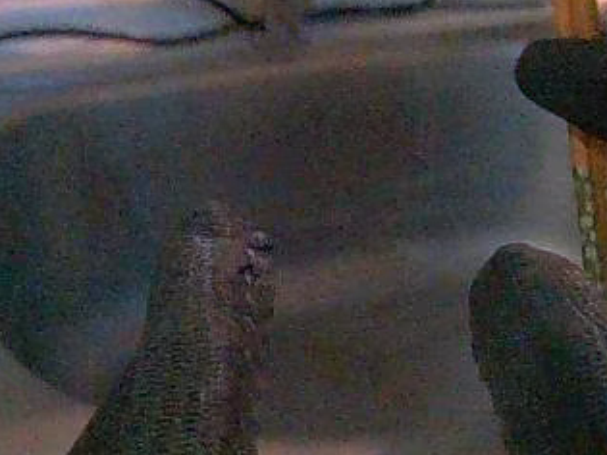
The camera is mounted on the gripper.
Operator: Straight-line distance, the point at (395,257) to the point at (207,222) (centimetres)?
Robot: It comes to 51.3 centimetres.
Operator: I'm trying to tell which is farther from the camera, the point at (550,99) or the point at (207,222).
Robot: The point at (550,99) is the farther one.
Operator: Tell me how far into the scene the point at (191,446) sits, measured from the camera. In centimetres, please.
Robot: Its depth is about 6.3 centimetres.
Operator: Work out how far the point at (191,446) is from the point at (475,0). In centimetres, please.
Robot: The distance is about 65.8 centimetres.
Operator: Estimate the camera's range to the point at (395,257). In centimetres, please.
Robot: That's 60.0 centimetres.
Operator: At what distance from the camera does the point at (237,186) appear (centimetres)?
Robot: Its depth is about 52.8 centimetres.
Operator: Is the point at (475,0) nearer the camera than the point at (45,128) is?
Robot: no
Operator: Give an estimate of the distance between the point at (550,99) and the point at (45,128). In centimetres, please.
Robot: Just about 31.3 centimetres.
